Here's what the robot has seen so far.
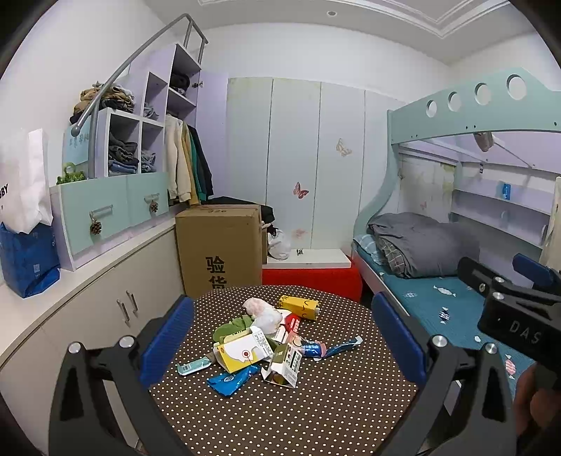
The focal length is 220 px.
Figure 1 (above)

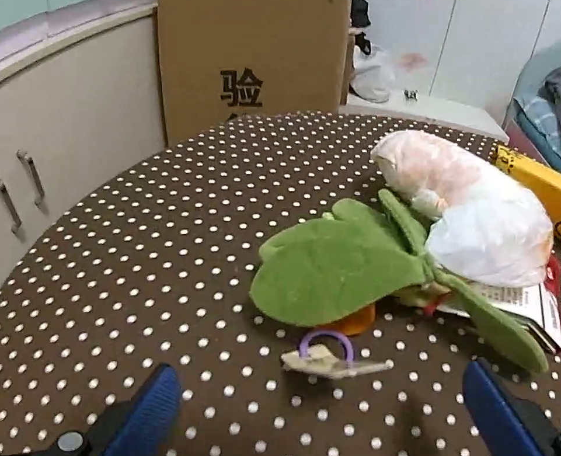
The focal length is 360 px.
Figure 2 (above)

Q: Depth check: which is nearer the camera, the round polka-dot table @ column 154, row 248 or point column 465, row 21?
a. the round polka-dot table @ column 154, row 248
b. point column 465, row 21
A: a
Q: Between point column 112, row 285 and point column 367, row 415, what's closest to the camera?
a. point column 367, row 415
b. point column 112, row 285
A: a
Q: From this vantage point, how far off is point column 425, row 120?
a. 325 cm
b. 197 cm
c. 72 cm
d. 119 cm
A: d
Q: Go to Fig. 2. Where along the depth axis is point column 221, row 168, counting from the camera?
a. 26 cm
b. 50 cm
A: a
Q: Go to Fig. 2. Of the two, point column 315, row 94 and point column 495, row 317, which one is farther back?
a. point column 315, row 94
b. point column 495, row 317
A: a
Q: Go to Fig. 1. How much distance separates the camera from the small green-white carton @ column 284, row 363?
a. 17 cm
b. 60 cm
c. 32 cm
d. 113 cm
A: c
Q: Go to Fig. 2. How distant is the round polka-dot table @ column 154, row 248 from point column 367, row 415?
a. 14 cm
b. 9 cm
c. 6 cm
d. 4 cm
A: a
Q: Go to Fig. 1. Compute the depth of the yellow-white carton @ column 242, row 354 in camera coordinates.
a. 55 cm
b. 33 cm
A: b
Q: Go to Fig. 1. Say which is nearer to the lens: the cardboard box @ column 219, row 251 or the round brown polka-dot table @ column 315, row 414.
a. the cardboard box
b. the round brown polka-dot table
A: b
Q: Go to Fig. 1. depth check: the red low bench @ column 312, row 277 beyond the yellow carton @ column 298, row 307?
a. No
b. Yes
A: b
